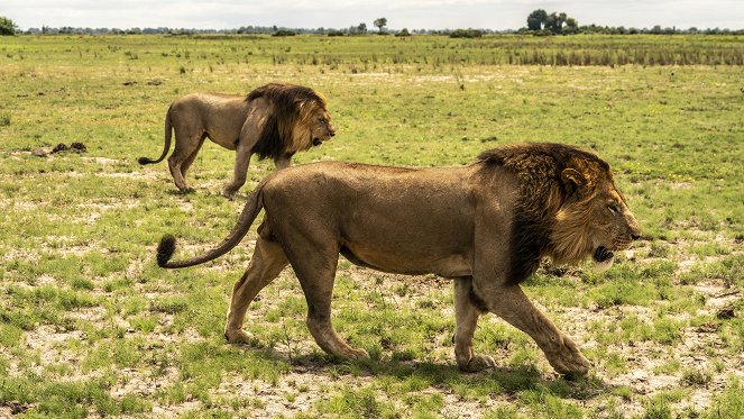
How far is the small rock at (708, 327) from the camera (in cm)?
825.8
